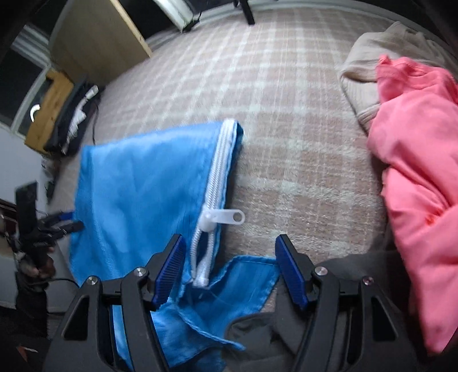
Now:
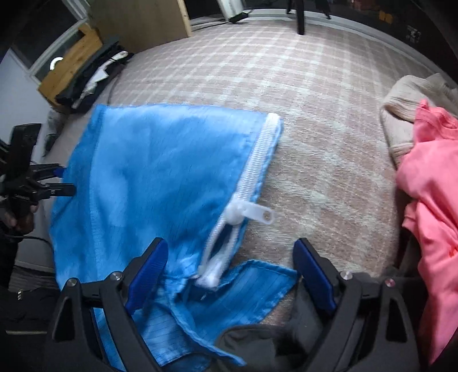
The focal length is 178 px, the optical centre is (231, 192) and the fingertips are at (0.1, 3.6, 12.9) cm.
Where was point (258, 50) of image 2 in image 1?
[213, 55]
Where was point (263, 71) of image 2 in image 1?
[220, 76]
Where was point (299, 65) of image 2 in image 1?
[253, 58]
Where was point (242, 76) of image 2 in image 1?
[203, 86]
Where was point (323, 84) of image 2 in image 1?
[278, 71]
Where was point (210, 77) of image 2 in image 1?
[175, 95]
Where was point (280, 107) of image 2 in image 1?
[241, 107]
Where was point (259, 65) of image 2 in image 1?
[216, 71]
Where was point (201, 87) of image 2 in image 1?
[169, 107]
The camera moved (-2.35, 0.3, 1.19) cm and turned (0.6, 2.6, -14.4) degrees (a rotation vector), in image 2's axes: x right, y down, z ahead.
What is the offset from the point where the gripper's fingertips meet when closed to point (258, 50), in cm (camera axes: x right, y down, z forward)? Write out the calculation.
Match in image 1: (213, 55)
Lens distortion: too large to triangulate
Estimated depth ≈ 19.3 cm
Right of the camera ≈ 3.8 cm
Down from the camera ≈ -20.5 cm
Offset = (right, down, depth) - fingertips = (3.8, -20.5, 19.3) - (0.1, 3.6, 12.9) = (3.7, -24.1, 6.4) cm
Between the fingers? no
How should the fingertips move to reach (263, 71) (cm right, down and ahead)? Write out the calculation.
Match in image 1: (220, 76)
Lens distortion: too large to triangulate
Estimated depth ≈ 16.9 cm
Right of the camera ≈ 3.7 cm
Down from the camera ≈ -13.9 cm
Offset = (right, down, depth) - fingertips = (3.7, -13.9, 16.9) - (0.1, 3.6, 12.9) = (3.6, -17.5, 4.0) cm
Between the fingers? no
